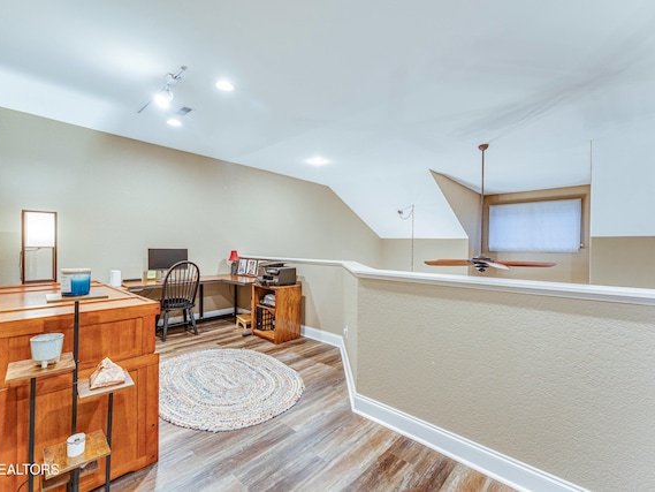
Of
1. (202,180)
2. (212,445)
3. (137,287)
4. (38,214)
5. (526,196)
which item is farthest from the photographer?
(526,196)

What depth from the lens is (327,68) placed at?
227 centimetres

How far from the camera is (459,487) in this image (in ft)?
5.16

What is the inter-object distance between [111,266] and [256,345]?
2079mm

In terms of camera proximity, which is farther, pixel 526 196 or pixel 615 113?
pixel 526 196

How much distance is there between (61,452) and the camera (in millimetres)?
1274

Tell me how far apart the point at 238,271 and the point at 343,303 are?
84.5 inches

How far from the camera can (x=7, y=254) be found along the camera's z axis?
307 centimetres

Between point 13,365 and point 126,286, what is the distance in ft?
8.25

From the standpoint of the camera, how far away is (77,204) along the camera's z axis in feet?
11.6

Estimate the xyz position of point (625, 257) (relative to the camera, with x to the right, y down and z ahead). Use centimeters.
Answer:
(358, 14, 370)

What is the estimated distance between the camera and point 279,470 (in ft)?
5.51

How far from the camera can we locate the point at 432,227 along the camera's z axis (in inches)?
242

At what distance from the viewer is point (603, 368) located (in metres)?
1.38

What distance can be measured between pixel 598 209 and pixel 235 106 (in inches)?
170

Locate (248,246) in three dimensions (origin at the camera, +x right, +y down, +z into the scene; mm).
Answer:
(-1375, -2, 5231)

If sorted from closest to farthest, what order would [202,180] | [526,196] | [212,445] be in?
1. [212,445]
2. [202,180]
3. [526,196]

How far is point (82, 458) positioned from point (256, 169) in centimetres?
465

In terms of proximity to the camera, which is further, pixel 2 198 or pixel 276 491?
pixel 2 198

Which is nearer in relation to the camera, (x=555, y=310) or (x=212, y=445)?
(x=555, y=310)

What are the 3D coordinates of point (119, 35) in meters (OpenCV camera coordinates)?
(-1.34, -1.36, 1.94)

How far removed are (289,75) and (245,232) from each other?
10.6ft

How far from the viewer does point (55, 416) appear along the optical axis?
1322 mm
